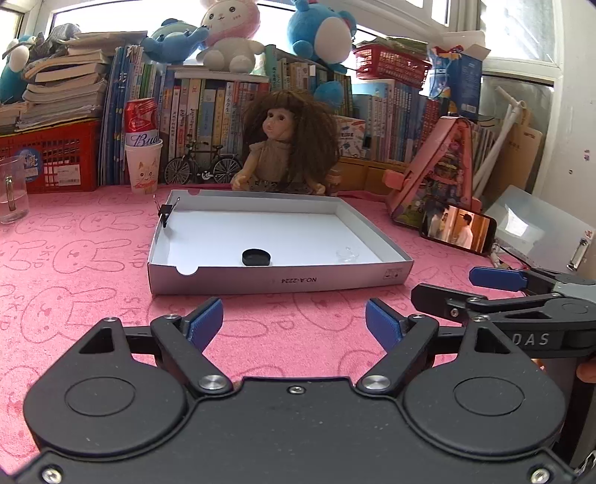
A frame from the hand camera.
> what depth is the spot at pixel x=239, y=117 at
Options: 1036 mm | 301 mm | 162 mm | 559 mm
559 mm
> From where this photo was taken, how far away is the spot at pixel x=433, y=63?
Options: 690 mm | 326 mm
690 mm
> Please compute the straight-line distance between the spot at pixel x=517, y=132 and the spot at pixel x=532, y=180.
Options: 74 mm | 159 mm
159 mm
> How far off is the spot at pixel x=532, y=180 from whoever took this picture?
Options: 582 mm | 340 mm | 1706 mm | 997 mm
582 mm
